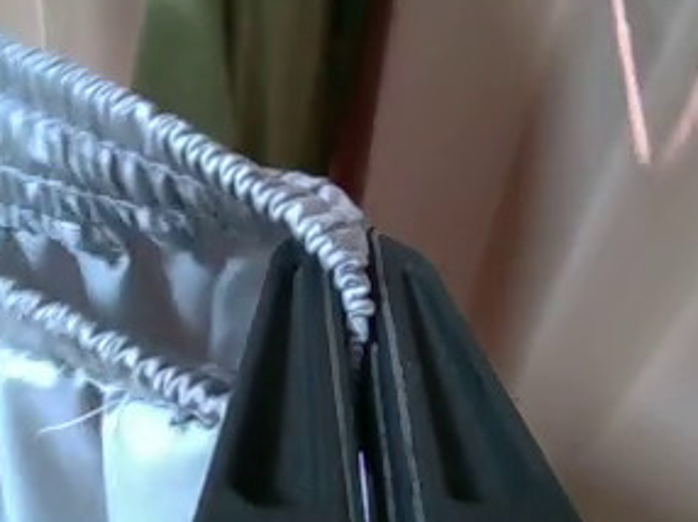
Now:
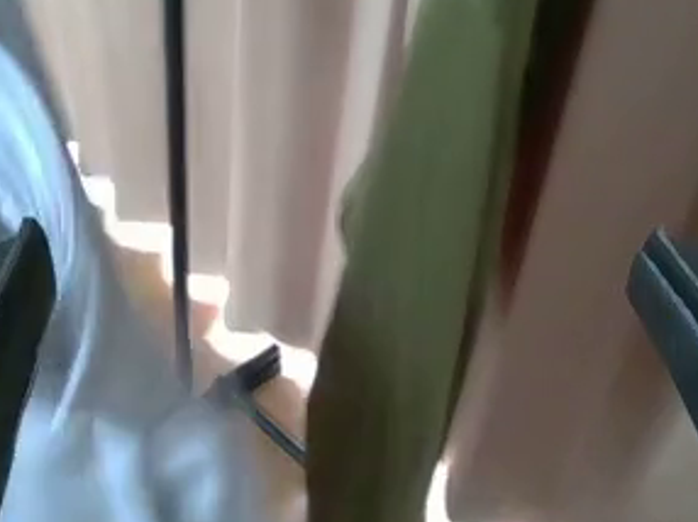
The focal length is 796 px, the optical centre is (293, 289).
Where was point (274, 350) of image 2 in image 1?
hidden
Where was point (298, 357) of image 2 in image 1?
hidden
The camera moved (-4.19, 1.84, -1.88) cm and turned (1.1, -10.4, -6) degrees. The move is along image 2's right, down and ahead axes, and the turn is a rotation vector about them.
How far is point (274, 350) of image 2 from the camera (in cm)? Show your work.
Match in image 1: hidden, so can't triangulate
Depth by eye ≈ 116.1 cm
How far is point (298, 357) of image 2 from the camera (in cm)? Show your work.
Match in image 1: hidden, so can't triangulate
Depth by eye ≈ 115.3 cm
